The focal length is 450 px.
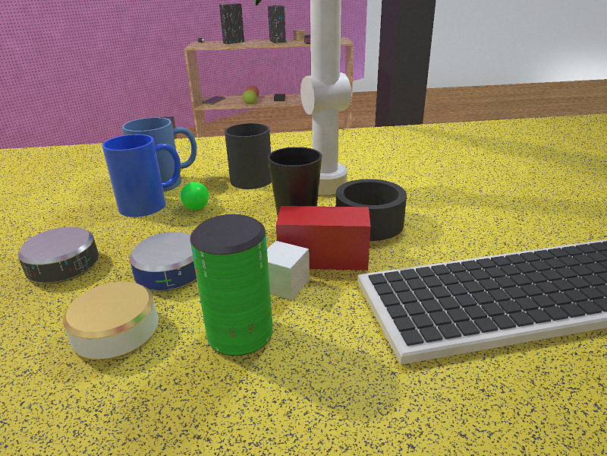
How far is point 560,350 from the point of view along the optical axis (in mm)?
428

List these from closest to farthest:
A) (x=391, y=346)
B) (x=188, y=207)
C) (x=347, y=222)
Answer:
(x=391, y=346) → (x=347, y=222) → (x=188, y=207)

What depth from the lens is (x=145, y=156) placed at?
0.653 meters

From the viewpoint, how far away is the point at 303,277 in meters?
0.517

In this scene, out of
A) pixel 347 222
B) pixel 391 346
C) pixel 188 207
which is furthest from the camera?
pixel 188 207

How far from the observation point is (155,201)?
0.691 meters

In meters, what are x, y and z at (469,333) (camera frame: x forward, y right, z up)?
(0.427, 0.156, -0.099)

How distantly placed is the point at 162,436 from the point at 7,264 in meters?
0.368

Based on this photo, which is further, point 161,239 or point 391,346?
point 161,239

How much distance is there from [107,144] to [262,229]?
0.393 meters

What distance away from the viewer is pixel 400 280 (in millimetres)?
504

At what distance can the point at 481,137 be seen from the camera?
96.7cm

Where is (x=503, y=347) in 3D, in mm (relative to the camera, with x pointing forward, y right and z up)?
(433, 191, -114)

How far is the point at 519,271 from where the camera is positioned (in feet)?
1.675

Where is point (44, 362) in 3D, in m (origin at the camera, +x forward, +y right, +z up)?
(0.431, -0.247, -0.127)

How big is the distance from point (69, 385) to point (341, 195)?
38.7 cm

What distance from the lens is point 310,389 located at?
0.395 metres

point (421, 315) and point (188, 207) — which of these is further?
point (188, 207)

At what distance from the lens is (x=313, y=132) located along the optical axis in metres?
0.704

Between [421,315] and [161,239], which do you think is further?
[161,239]

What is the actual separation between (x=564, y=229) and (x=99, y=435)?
606 millimetres

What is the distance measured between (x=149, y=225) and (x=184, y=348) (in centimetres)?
27.3

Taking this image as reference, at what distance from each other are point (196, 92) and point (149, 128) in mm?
1736
